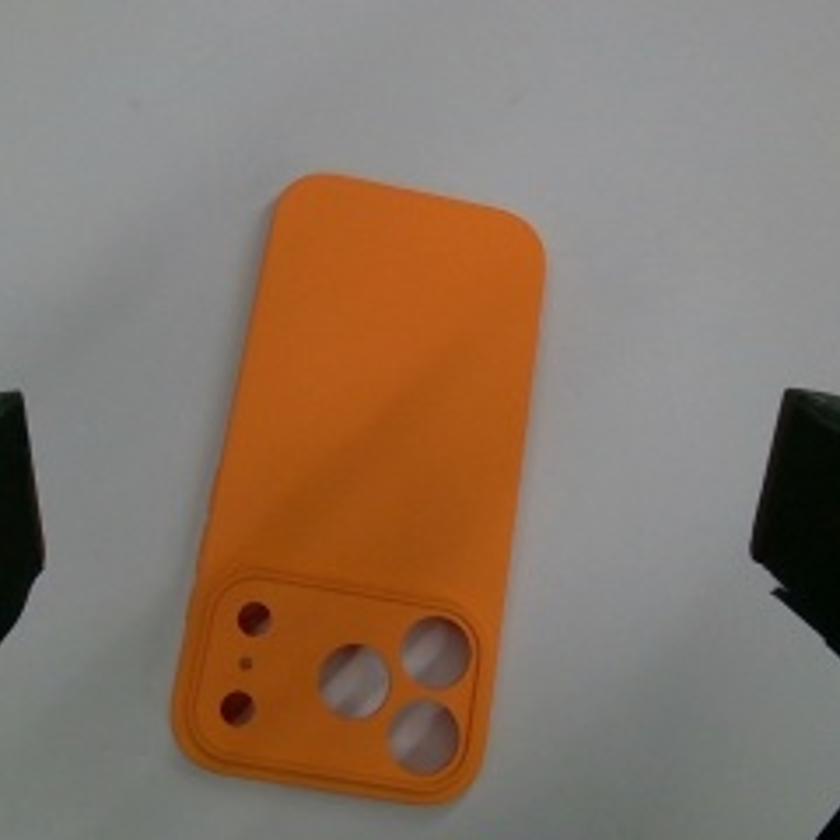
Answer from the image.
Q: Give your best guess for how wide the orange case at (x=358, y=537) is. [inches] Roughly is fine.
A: Just about 3 in.
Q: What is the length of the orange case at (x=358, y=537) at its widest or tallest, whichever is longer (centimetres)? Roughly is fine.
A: About 15 cm.
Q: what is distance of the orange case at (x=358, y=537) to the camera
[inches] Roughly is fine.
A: That's 7 in.
